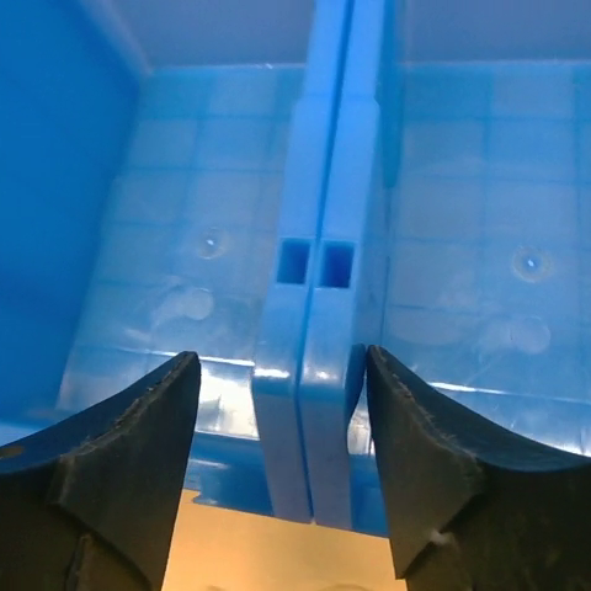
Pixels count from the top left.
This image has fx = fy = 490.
Q1. From fingertips to the blue bin @ (115, 159), what's the distance? Use cm. A rough figure will do.
A1. 18 cm

